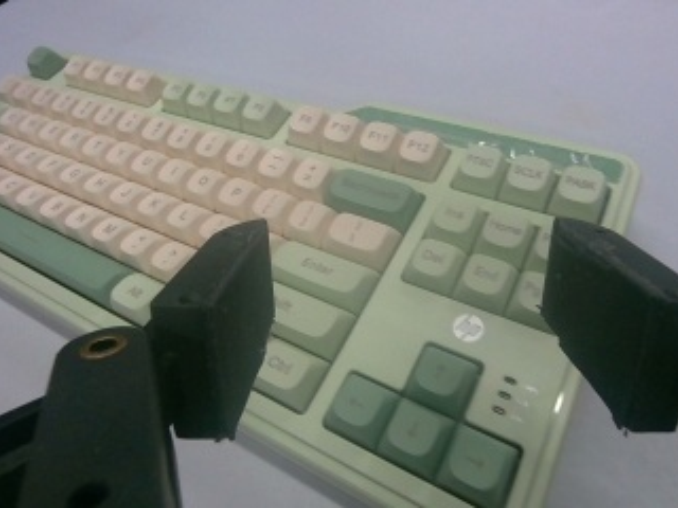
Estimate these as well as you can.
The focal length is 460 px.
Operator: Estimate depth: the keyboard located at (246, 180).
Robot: 21.2 cm
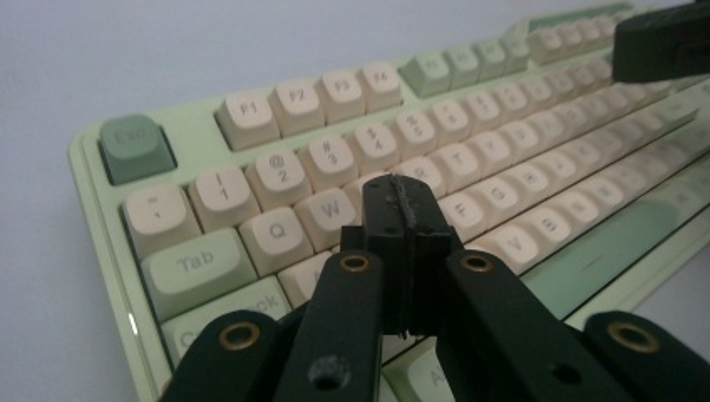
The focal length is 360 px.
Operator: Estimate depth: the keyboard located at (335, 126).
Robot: 14.2 cm
